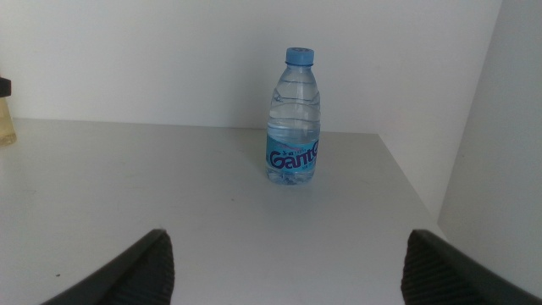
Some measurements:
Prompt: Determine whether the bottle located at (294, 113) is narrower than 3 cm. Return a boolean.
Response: false

